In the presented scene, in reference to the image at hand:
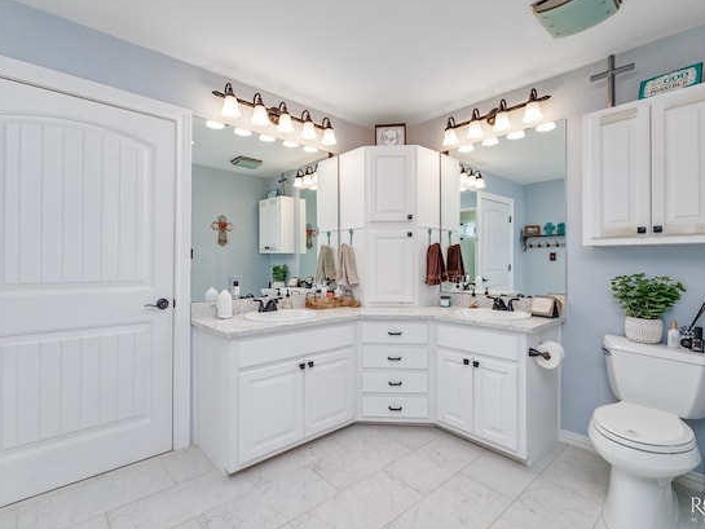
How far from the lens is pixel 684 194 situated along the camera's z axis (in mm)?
1801

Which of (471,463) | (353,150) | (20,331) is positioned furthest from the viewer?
(353,150)

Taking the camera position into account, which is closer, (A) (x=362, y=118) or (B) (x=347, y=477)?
(B) (x=347, y=477)

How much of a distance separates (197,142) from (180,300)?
1.02m

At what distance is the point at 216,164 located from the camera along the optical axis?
2378 mm

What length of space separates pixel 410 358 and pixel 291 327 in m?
0.89

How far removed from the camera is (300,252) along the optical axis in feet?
9.34

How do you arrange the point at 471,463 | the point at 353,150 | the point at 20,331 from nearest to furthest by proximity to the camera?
the point at 20,331
the point at 471,463
the point at 353,150

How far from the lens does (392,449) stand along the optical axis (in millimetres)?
2236

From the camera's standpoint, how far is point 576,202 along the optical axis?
2.33 meters

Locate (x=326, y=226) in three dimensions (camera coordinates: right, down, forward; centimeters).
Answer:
(-22, -31, 297)

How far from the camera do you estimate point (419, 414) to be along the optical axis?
8.10 ft

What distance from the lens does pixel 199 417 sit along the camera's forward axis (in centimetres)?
220

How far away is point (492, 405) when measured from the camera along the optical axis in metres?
2.15

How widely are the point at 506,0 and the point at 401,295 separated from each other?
191cm

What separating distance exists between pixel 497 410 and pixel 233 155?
2.37 meters

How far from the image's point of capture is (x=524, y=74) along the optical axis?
2372 mm

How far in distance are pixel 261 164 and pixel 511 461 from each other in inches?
99.8

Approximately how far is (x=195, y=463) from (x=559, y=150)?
3002 mm

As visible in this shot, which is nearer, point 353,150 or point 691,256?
point 691,256

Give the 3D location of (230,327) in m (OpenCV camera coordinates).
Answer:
(-0.67, 0.35, 1.94)

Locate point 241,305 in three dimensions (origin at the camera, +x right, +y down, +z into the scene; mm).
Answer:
(-776, 288, 2459)
